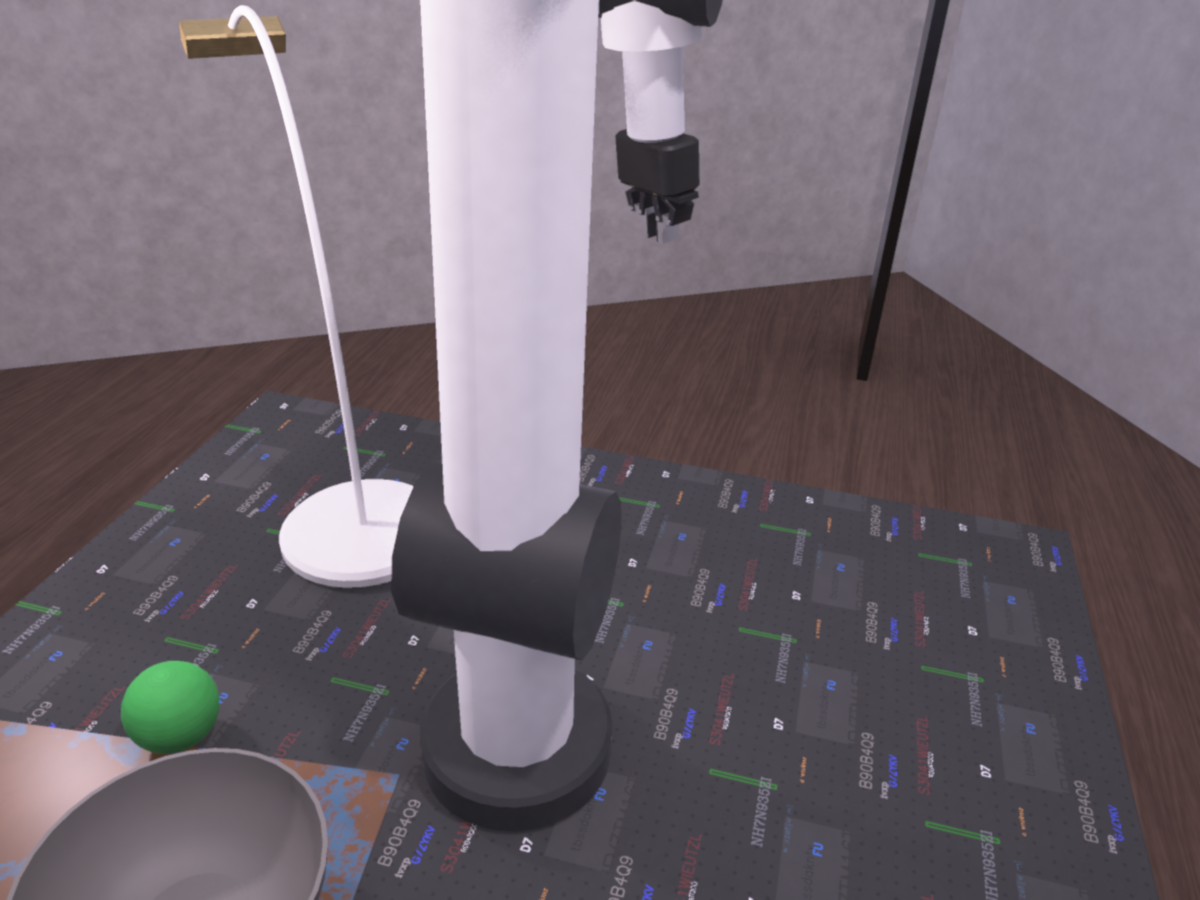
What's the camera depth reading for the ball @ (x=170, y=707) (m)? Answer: 0.660 m
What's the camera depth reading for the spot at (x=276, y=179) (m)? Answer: 2.817 m
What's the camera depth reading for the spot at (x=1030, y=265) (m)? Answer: 3.101 m
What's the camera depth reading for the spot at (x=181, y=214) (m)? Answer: 2.785 m
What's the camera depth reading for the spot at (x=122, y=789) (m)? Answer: 0.606 m
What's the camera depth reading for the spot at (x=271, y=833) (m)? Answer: 0.620 m
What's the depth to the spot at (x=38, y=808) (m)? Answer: 0.653 m
